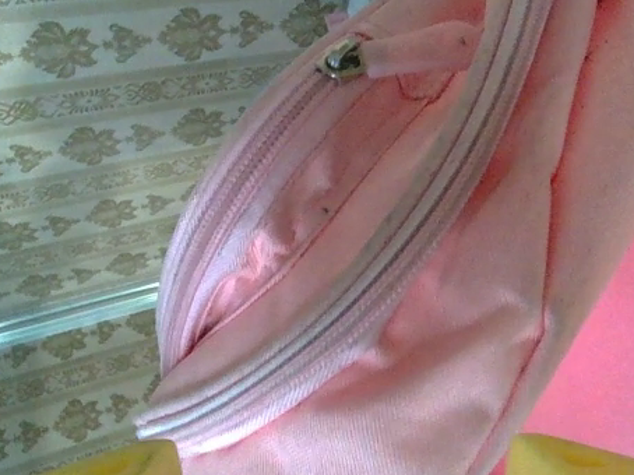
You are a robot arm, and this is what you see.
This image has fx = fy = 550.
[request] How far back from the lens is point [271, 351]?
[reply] About 14.3 cm
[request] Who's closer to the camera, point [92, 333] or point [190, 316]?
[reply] Point [190, 316]
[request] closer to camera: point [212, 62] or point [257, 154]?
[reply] Point [257, 154]
